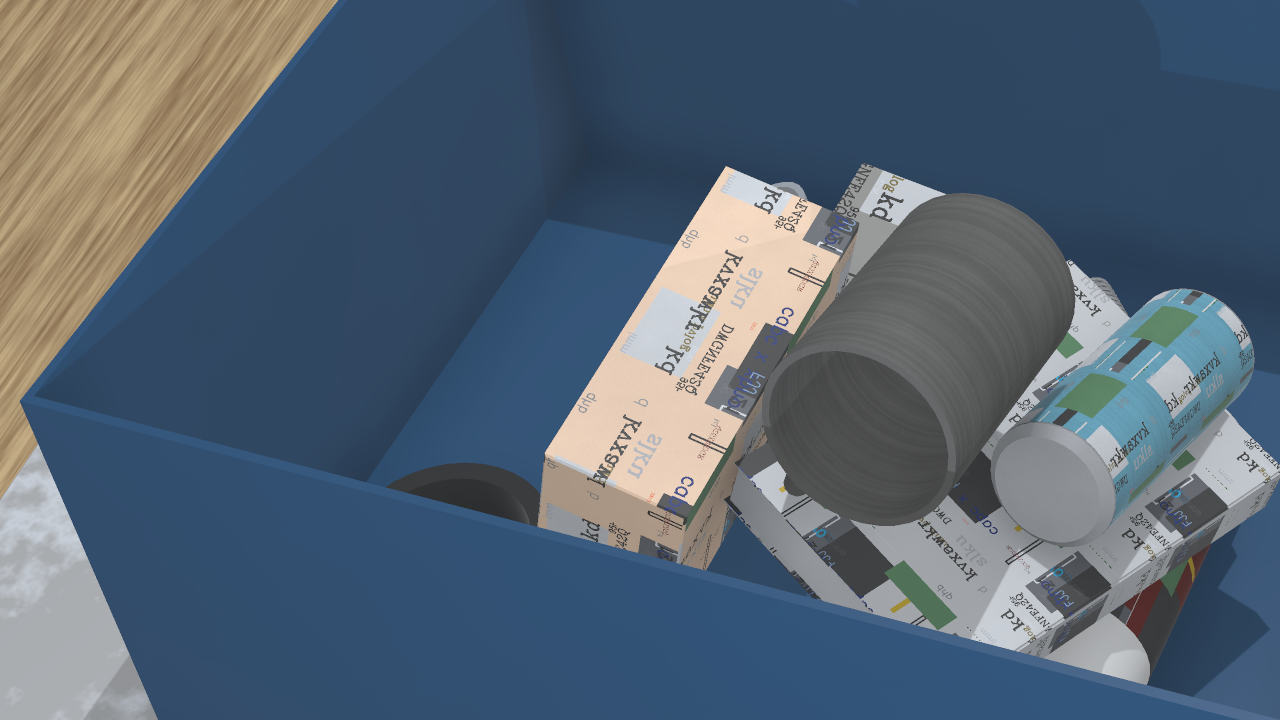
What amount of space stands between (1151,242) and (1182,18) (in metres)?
0.138

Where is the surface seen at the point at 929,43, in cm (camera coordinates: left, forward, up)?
(-13.0, 142.5, 14.3)

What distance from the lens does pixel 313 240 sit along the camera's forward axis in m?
1.366

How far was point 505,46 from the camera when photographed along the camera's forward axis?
58.47 inches

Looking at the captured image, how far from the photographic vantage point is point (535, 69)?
1517 mm

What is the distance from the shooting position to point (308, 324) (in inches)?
54.22

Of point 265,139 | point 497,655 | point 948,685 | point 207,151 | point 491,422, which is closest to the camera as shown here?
point 948,685

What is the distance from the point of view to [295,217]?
4.427 feet

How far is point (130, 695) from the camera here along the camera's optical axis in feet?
4.552

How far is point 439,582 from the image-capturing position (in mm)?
1163

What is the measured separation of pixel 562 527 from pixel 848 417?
0.122 m

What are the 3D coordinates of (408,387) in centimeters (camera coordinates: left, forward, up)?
(10.7, 146.9, -1.3)

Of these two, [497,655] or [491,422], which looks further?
[491,422]

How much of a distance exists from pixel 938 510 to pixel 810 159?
327 mm

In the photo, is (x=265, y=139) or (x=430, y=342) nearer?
(x=265, y=139)

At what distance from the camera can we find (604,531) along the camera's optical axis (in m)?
1.220

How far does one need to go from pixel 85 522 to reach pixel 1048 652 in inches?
15.00
